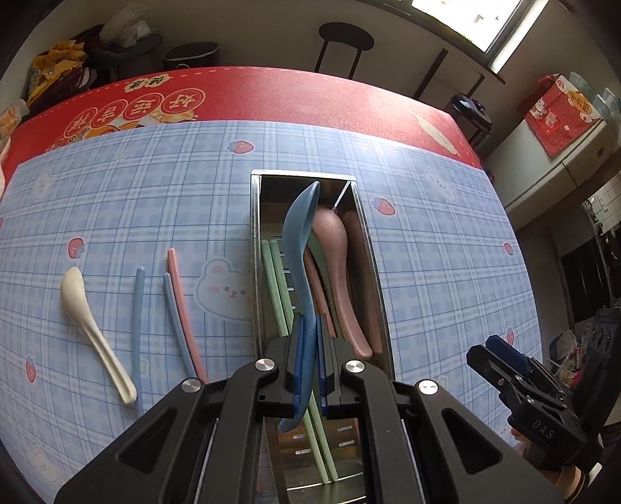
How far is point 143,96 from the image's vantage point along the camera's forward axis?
0.26 metres

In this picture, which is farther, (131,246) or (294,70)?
(294,70)

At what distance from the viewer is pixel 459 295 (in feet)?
0.79

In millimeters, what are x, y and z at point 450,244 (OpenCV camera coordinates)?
(181, -17, 268)

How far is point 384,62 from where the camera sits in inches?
33.87

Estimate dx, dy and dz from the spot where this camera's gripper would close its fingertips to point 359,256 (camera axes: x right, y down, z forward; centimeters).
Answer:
(4.2, -3.6, 6.4)

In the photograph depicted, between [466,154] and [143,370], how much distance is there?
0.61m

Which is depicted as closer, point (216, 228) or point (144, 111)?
point (216, 228)

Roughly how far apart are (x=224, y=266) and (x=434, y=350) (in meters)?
0.22

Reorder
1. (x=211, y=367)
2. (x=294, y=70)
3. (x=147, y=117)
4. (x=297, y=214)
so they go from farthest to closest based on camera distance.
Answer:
(x=294, y=70)
(x=147, y=117)
(x=211, y=367)
(x=297, y=214)

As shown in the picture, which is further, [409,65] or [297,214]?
[409,65]

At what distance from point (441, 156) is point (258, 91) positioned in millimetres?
331

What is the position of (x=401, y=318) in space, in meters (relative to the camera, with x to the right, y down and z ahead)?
(0.090, 0.058, 0.213)

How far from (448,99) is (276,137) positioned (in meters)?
1.43

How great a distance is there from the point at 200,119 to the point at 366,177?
0.23 meters

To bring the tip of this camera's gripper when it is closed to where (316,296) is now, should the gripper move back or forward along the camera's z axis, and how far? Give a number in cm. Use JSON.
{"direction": "forward", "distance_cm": 6.8}

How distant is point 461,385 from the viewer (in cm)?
19.7

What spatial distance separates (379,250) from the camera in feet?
0.78

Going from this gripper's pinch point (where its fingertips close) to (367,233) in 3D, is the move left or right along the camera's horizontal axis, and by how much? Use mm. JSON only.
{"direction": "right", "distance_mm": 49}

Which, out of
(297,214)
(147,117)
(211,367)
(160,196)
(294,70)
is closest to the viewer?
(297,214)

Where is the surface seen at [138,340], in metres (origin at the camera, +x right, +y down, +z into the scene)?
(-0.139, 0.068, 0.151)

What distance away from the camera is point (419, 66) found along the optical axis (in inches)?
33.74

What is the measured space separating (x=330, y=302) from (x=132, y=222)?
0.669ft

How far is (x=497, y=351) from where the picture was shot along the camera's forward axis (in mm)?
161

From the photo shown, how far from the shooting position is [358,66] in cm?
88.0

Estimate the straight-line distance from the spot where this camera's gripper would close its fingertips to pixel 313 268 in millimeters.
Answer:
79

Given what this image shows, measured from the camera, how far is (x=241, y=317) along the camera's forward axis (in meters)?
0.18
